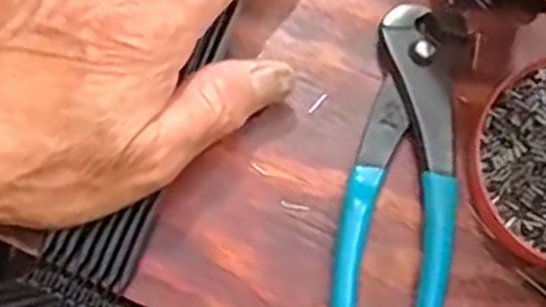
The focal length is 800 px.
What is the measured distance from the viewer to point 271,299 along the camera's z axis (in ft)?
0.95

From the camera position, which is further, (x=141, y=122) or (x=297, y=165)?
(x=297, y=165)

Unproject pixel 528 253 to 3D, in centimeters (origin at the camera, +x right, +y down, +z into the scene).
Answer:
(9.4, 3.6, 29.0)

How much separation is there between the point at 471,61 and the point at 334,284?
0.10 meters

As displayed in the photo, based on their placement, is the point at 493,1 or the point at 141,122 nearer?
the point at 141,122

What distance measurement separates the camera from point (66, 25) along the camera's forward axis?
26.3 centimetres

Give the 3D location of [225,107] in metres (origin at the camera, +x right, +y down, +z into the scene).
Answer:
(-0.016, -0.016, 0.275)

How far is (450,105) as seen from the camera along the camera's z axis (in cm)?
29.7

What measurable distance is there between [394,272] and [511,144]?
0.07m

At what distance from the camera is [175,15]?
0.867 ft

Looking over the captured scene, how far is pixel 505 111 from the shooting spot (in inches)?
11.73

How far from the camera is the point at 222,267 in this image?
29.2cm

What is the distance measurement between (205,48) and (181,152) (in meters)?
0.04

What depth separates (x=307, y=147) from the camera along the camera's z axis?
0.991 feet

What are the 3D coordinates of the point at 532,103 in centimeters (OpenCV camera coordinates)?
(9.8, -1.9, 29.9)

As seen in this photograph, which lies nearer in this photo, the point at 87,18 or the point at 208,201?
the point at 87,18

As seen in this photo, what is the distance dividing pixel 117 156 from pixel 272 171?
0.211 feet

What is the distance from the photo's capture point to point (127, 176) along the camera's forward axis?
0.863ft

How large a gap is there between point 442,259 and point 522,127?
2.37 inches

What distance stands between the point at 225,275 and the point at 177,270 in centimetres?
1.8

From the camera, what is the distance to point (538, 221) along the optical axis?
0.957ft
